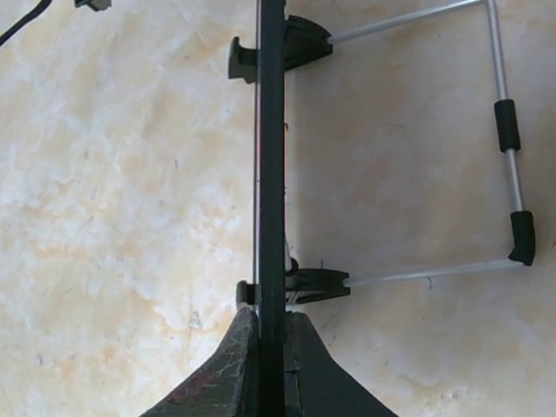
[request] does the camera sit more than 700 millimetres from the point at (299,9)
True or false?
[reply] false
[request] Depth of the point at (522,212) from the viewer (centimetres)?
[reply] 27.7 centimetres
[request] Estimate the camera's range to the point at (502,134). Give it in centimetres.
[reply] 29.2 centimetres
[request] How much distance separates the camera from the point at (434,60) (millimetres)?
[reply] 324 millimetres
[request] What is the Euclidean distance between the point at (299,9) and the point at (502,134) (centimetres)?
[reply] 16.8 centimetres
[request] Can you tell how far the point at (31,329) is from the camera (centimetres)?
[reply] 47.9 centimetres
